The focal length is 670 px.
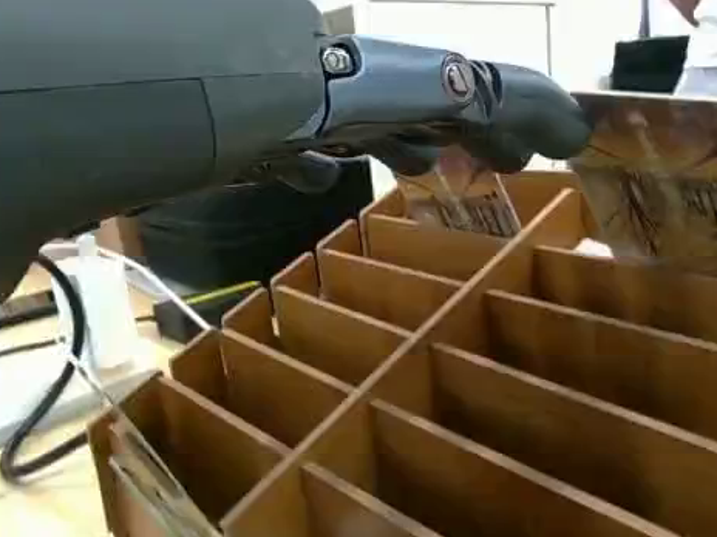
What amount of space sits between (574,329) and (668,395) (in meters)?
0.035

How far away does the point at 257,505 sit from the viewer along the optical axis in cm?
18.0

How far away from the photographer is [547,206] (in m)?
0.252

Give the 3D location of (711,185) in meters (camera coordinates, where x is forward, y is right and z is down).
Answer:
(0.163, 0.090, -0.021)

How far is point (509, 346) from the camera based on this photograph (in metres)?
0.225

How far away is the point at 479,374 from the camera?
0.199 meters

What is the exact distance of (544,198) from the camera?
0.264 m

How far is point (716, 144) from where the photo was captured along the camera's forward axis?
0.152 meters

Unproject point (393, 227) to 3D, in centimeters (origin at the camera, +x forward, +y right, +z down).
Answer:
(31.3, 1.7, -1.9)

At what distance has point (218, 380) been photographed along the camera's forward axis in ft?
0.965

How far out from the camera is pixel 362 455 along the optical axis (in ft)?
0.654

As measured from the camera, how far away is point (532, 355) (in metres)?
0.217

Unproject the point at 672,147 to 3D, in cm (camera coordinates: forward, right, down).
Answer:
(16.2, 7.9, -3.1)

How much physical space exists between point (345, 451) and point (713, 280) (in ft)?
0.395

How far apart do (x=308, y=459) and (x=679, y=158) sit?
0.422 ft

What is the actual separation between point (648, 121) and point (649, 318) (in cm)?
7.4

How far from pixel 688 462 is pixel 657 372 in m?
0.039
